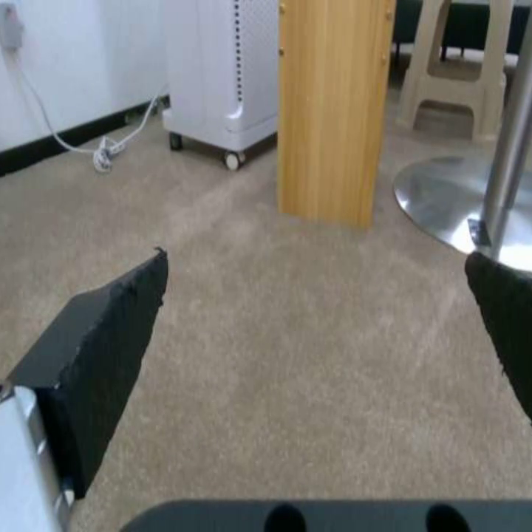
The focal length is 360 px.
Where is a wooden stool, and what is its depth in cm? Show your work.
Position in the image: (435, 80)
Endpoints: (412, 57), (502, 71)
Size in pixels = sqrt((502 - 412)**2 + (71 - 57)**2) = 91 px
Actual size ~ 31.8 cm
Depth = focal length * actual size / size in pixels = 360 * 31.8 / 91 = 125.8 cm
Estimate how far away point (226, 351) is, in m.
0.570
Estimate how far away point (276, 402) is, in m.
0.503
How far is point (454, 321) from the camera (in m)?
0.626
